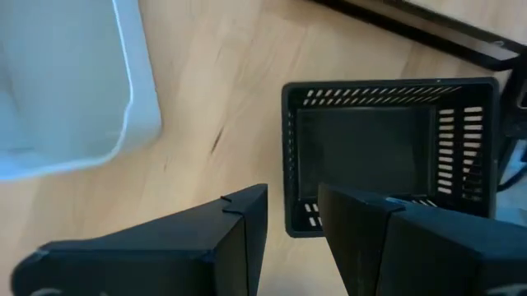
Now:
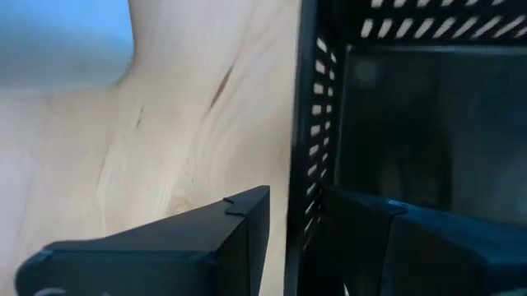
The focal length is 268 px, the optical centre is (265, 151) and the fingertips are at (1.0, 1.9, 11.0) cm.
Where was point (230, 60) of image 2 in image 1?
[222, 123]
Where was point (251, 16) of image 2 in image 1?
[231, 100]
